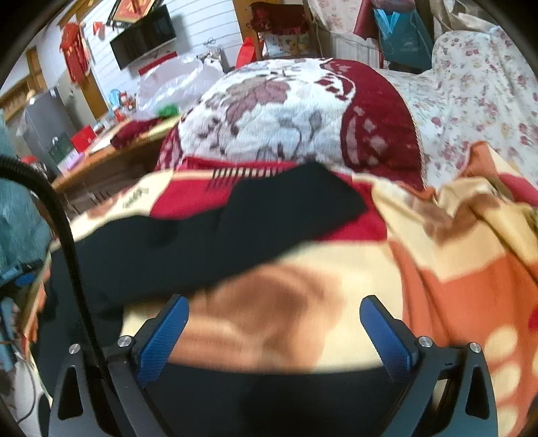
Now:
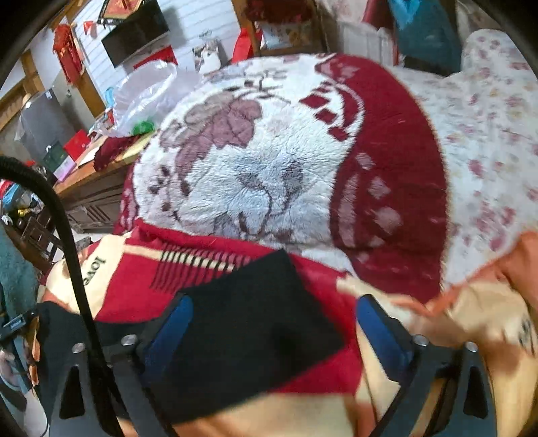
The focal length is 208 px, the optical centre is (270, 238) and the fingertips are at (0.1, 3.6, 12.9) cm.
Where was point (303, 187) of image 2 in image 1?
[322, 125]
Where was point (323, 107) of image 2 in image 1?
[330, 85]
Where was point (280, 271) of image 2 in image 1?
[314, 171]
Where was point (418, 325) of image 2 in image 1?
[414, 203]
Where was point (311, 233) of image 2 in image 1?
[329, 154]
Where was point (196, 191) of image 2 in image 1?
[244, 131]
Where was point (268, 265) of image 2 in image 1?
[304, 166]
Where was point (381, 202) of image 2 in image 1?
[372, 134]
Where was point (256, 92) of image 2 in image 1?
[282, 77]
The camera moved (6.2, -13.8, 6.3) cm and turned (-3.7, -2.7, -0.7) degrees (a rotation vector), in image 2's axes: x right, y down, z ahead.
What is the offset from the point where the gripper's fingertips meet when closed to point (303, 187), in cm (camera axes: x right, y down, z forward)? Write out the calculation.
Same point in image 1: (322, 125)
Lens distortion: too large to triangulate
Depth by eye ≈ 19.6 cm
Right of the camera ≈ 3.2 cm
Down from the camera ≈ -5.0 cm
Offset = (right, down, depth) − fingertips = (3.2, -5.0, 19.6) − (0.1, 3.6, 12.9) = (3.1, -8.6, 6.7) cm
Between the fingers? no
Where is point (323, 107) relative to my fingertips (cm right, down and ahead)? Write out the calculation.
Same point in image 1: (330, 85)
Lens distortion: too large to triangulate
Depth by eye ≈ 19.6 cm
Right of the camera ≈ 6.0 cm
Down from the camera ≈ -15.0 cm
Offset = (right, down, depth) − fingertips = (6.0, -15.0, 19.6) − (0.1, 3.6, 12.9) = (5.9, -18.6, 6.7) cm
Between the fingers? no
